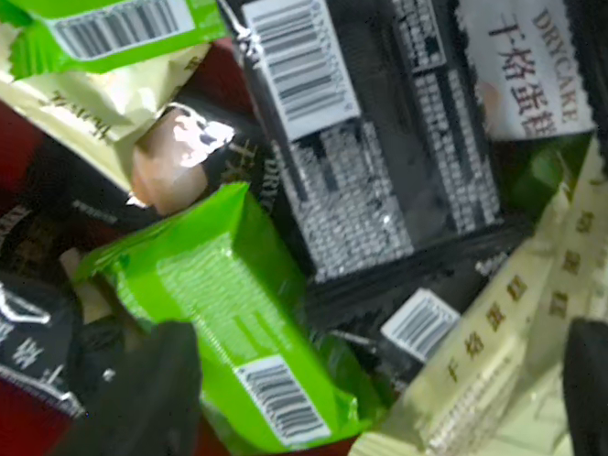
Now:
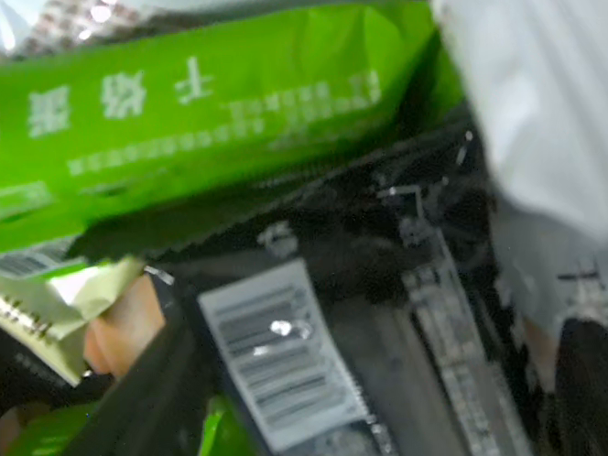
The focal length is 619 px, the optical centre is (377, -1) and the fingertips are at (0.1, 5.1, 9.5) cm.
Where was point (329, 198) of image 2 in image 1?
out of view
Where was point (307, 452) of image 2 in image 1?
[313, 142]
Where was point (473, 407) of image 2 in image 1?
[437, 109]
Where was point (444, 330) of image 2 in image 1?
[418, 43]
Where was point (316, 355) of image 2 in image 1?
[326, 56]
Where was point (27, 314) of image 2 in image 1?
[89, 120]
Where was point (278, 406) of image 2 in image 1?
[295, 99]
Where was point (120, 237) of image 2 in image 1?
out of view
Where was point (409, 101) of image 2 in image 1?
out of view
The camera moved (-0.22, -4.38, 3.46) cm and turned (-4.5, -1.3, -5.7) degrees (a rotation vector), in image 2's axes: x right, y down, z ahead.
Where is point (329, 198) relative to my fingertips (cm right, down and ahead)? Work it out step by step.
Same point in image 1: out of view, so can't triangulate
Depth by eye: about 7.6 cm
Right of the camera: about -0.6 cm
Down from the camera: about 2.3 cm
From the fingertips = (right, down, depth) - fingertips = (-0.6, 2.3, 7.6) - (0.1, 5.1, 9.5) = (-0.7, -2.8, -1.9) cm
If I closed now, would that point be between the fingertips? no
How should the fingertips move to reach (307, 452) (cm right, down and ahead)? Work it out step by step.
Same point in image 1: (313, 142)
Lens distortion: small
Corrected for the turn = (313, 142) rotated by (4.5, 1.3, 5.7) degrees = (317, 85)
Disparity in y = 85 - 452 = -367 px
Pixels from centre = 85 - (-1) = 86 px
Depth = (focal length * move down - pixels from centre * move ahead) / disparity = (619 * (-4.38) - 86 * 3.46) / (-367) = (-2711.22 - 297.56) / (-367) = -3008.78 / (-367) = 8.2 cm
Right of the camera: about -0.9 cm
Down from the camera: about 5.6 cm
From the fingertips = (right, down, depth) - fingertips = (-0.9, 5.6, 8.2) - (0.1, 5.1, 9.5) = (-1.0, 0.5, -1.3) cm
If I closed now, would that point be between the fingertips? yes
